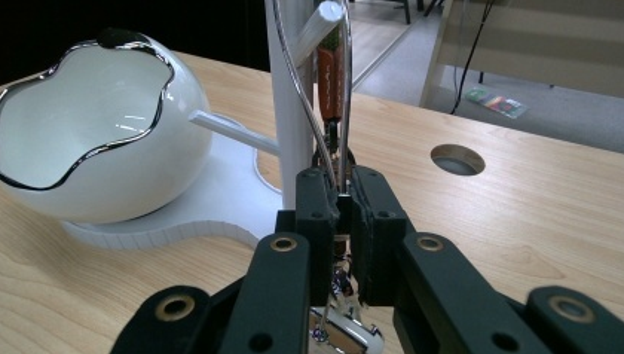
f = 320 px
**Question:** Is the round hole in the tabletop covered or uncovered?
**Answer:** Uncovered

**Question:** How far does pixel (483, 214) sit from the post @ (288, 110)?
**Answer:** Around 7.4 in, point to point.

**Question:** At what distance from the camera does pixel (483, 214) appear?
**Answer:** I'd say 10.0 in.

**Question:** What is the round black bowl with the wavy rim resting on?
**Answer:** The bowl is white, and it rests on a white base.

**Question:** Can you tell me which is farther away, pixel (220, 167) or pixel (308, 26)?
**Answer:** Pixel (220, 167), it's more distant.

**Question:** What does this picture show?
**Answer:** A dark gripper reaches over a light wooden table toward a white stand with pegs, from which shiny metal items hang, beside a round white bowl with a wavy silver rim.

